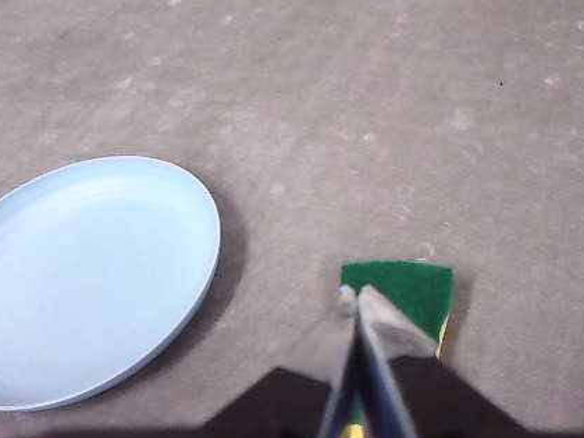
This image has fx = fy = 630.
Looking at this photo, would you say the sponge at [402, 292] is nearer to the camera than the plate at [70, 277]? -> Yes.
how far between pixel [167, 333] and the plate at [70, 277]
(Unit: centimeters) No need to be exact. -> Roughly 11 centimeters in a straight line.
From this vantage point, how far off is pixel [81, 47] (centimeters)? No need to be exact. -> Around 66 centimeters.
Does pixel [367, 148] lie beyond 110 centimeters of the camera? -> No.
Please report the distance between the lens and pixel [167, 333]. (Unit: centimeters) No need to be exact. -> It's about 39 centimeters away.
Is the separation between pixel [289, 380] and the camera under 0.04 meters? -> No.
